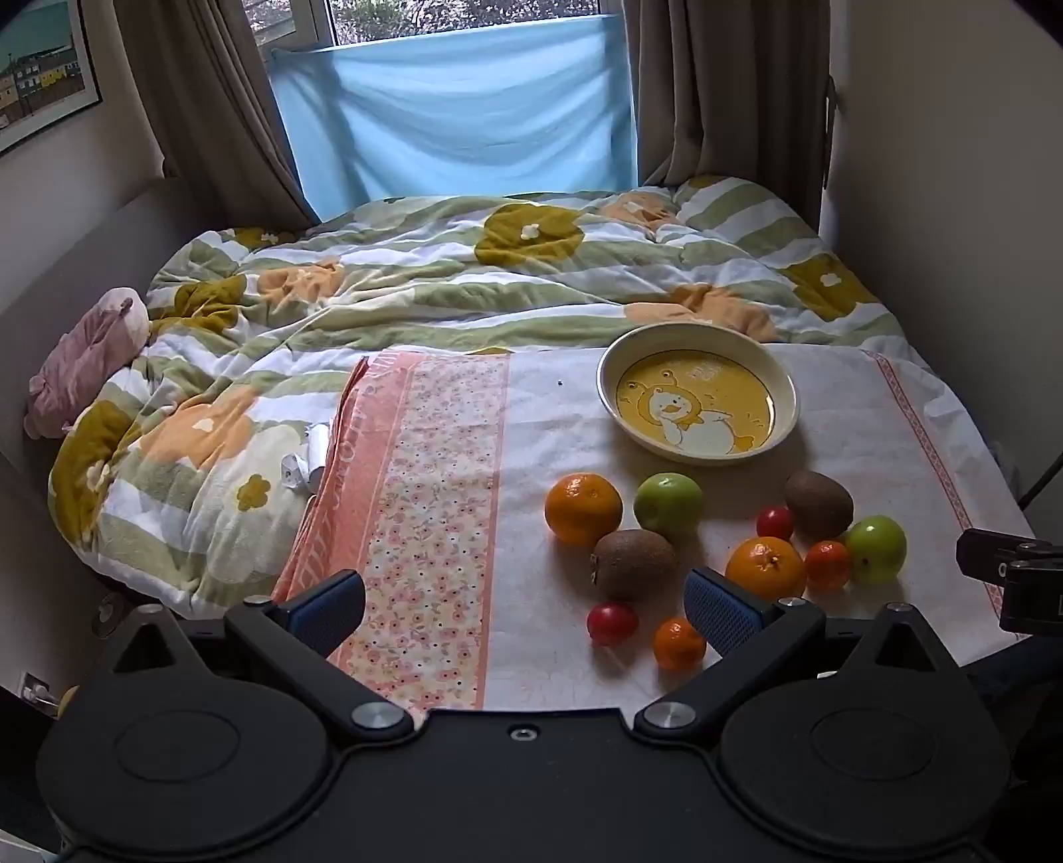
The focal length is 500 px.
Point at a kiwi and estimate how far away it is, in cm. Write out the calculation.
Position in the image: (632, 564)
Edges: (633, 529), (636, 599)
Span in the image = √((636 − 633)² + (599 − 529)²) = 70 px
Physical span ≈ 5.0 cm
Distance from the camera = focal length × physical span ÷ span in the image = 500 × 5.0 ÷ 70 = 35.7 cm
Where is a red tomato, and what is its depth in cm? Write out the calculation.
Position in the image: (610, 621)
Edges: (587, 629), (637, 617)
Span in the image = √((637 − 587)² + (629 − 617)²) = 51 px
Physical span ≈ 3.6 cm
Distance from the camera = focal length × physical span ÷ span in the image = 500 × 3.6 ÷ 51 = 35.3 cm
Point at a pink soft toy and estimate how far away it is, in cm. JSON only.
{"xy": [108, 336], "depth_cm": 79.2}
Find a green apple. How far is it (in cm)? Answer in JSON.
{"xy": [876, 544], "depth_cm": 30.6}
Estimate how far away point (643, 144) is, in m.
1.23
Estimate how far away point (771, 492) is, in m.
0.40
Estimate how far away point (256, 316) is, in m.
1.03
